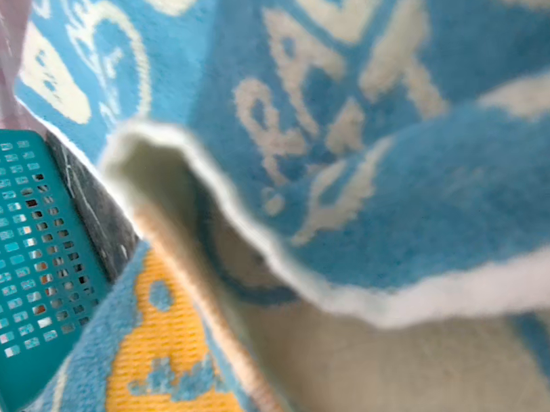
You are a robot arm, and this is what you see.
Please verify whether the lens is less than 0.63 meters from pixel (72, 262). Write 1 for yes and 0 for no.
1
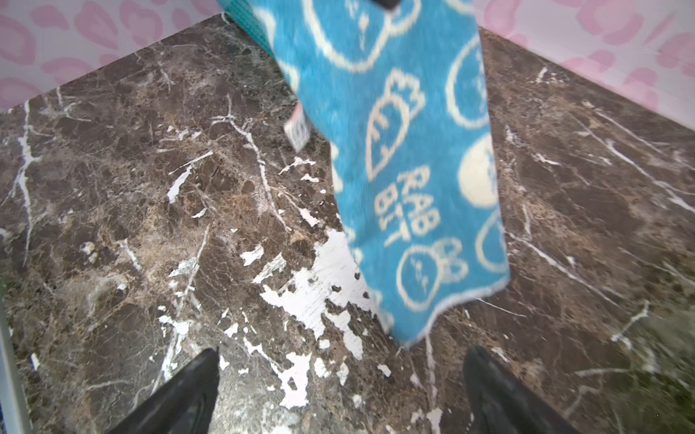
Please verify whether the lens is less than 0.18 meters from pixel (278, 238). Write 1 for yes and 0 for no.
0
